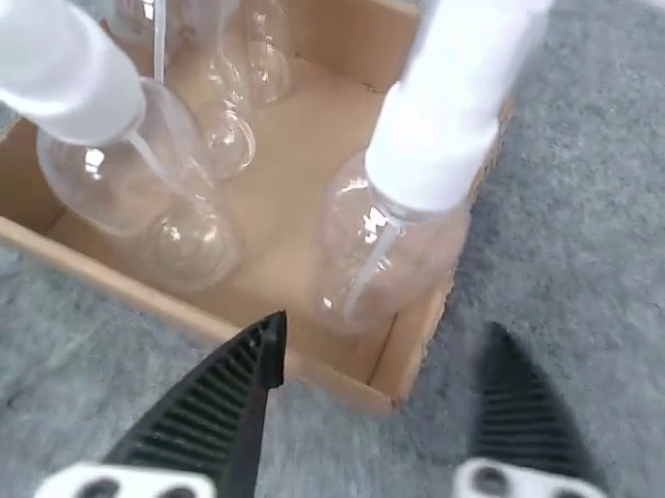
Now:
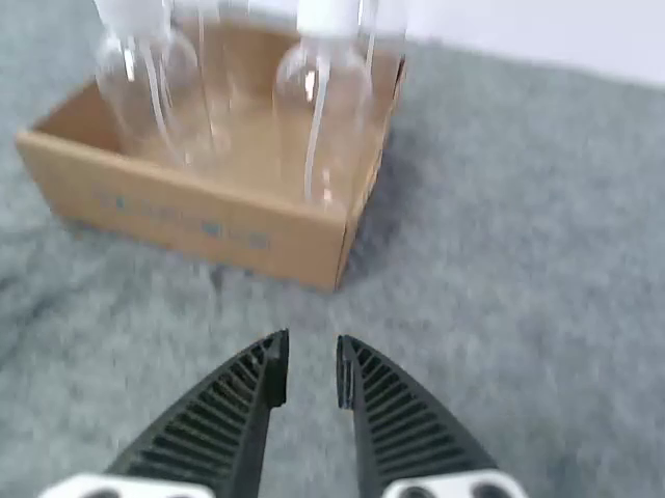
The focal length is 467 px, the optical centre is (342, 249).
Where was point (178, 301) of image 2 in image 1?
hidden
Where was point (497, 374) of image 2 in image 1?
out of view
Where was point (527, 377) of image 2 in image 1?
out of view
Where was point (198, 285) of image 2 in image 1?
hidden
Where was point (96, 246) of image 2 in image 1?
[81, 306]
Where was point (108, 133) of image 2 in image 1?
hidden
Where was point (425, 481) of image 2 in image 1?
on the gripper
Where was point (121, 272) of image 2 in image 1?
[110, 349]
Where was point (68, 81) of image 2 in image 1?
hidden
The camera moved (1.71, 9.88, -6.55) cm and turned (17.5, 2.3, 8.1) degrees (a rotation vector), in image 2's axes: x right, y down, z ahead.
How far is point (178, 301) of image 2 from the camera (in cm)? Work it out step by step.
In image 1: hidden, so can't triangulate
Depth: about 22.4 cm
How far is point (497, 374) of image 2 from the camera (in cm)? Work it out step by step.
In image 1: out of view, so can't triangulate
Depth: about 21.2 cm
